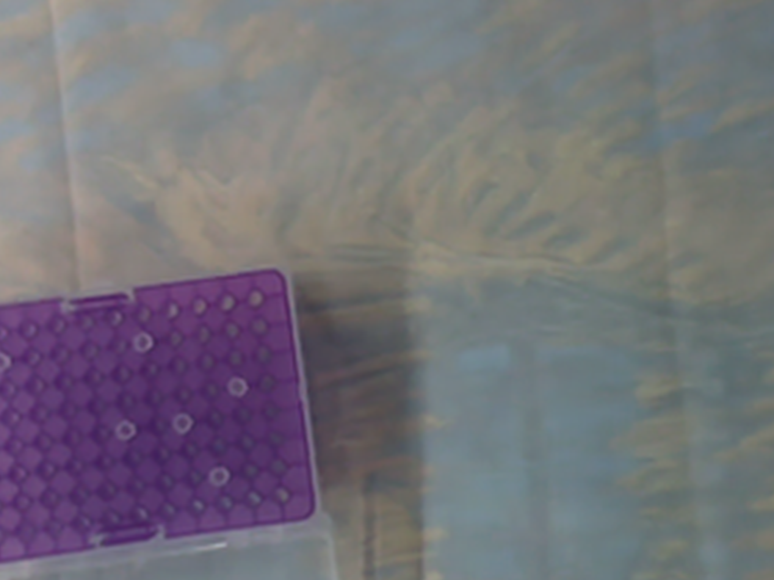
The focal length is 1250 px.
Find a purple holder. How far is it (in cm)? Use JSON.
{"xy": [109, 404], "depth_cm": 39.0}
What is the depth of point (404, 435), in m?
0.433
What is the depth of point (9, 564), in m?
0.422
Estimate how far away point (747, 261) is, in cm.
43.4
